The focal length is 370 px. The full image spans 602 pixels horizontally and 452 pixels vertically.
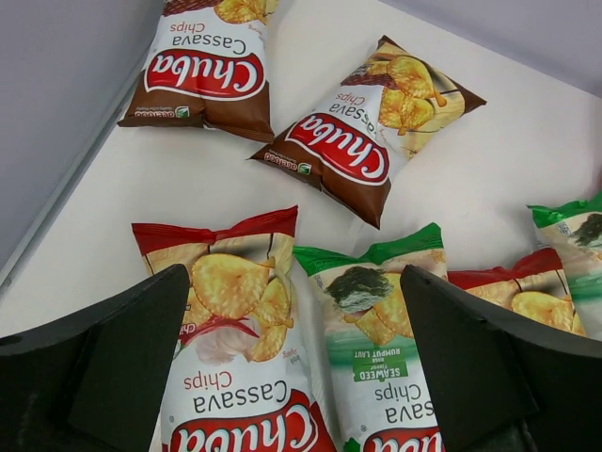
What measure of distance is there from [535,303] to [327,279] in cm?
23.2

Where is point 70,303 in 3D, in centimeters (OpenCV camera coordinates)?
(-24.5, 7.8, 38.3)

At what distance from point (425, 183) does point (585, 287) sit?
0.738ft

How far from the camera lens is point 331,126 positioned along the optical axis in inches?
16.07

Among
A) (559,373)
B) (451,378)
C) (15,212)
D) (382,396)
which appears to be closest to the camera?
(559,373)

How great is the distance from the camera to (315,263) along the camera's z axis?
0.380 meters

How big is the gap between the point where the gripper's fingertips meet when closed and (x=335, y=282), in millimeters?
220

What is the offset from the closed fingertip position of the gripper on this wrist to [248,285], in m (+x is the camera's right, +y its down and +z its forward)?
(-0.048, 0.033, 0.191)

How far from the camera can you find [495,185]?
52.1 cm

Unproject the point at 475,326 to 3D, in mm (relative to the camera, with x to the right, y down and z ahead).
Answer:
(43, 24, 91)

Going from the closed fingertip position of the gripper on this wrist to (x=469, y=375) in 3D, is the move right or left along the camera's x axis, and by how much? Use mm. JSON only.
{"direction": "right", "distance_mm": 45}

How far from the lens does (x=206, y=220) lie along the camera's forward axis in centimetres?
43.3

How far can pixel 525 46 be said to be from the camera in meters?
0.593

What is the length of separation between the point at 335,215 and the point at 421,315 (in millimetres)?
339

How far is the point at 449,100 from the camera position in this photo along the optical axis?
44.9 centimetres

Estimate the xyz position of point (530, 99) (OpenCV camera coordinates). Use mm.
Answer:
(368, -209, 584)

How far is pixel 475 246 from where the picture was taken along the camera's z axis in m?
0.486

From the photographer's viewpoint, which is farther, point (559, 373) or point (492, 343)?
point (492, 343)

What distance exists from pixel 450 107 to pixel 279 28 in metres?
0.276

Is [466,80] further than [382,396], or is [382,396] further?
[466,80]

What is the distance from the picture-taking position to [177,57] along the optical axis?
0.410 meters

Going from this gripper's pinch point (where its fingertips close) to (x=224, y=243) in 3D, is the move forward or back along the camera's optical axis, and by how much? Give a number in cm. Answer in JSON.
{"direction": "forward", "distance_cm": 20.4}

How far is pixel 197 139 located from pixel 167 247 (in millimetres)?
170

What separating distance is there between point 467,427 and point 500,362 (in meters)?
0.027

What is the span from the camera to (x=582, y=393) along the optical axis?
5.7 cm

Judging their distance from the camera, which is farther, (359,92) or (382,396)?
(359,92)

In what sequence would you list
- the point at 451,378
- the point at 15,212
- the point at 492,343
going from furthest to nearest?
the point at 15,212
the point at 451,378
the point at 492,343
